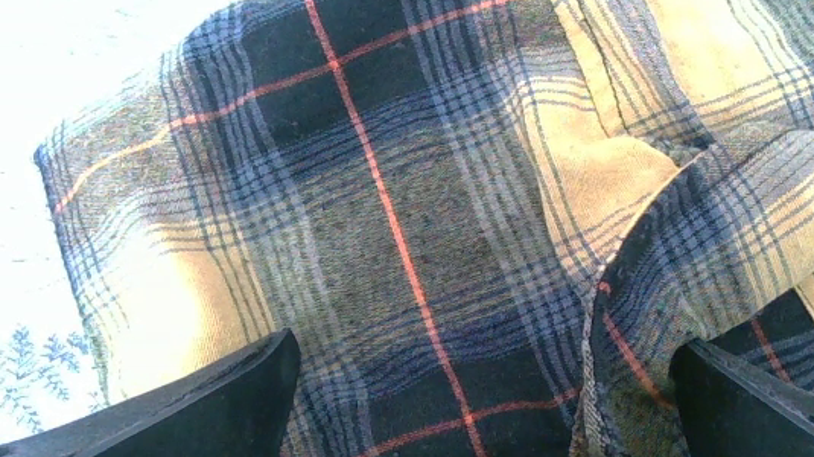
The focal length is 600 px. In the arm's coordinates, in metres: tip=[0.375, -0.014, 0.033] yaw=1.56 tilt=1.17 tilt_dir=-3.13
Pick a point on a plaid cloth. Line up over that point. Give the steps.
Plaid cloth: at (536, 150)
Where the gripper would land: (482, 350)
Offset right in the picture ~ 0.014 m
Offset up in the picture ~ 0.046 m
Picture right, in the arm's axes = (cos(yaw), sin(yaw)) = (cos(1.56), sin(1.56)) = (0.011, 1.000)
Picture up, in the arm's axes = (-sin(yaw), cos(yaw)) = (-1.000, 0.011)
Move = offset right * picture right + offset up * picture up = 0.014 * (0.011, 1.000) + 0.046 * (-1.000, 0.011) = (-0.046, 0.015) m
Goal = tip + move = (0.375, -0.014) + (-0.046, 0.015) = (0.329, 0.001) m
Length of the move = sqrt((-0.046)**2 + 0.015**2) = 0.048 m
Lined up already (within 0.02 m)? 0.048 >= 0.02, so no
